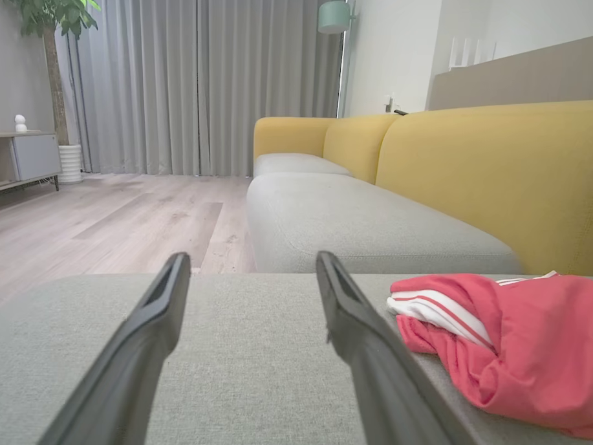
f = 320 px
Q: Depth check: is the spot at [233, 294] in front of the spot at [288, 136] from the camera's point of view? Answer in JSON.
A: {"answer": true}
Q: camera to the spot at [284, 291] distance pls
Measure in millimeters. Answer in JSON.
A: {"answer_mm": 419}
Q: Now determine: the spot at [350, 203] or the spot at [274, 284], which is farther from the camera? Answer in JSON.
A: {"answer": "spot at [350, 203]"}
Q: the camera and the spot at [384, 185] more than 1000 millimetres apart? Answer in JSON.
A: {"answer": true}
